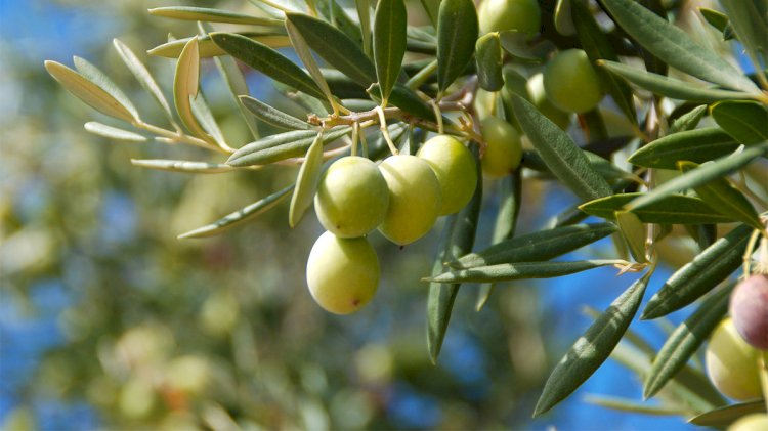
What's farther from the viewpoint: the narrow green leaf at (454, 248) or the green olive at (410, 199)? the narrow green leaf
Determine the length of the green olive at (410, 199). around 0.8 in
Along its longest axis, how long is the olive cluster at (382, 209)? around 2.0 in
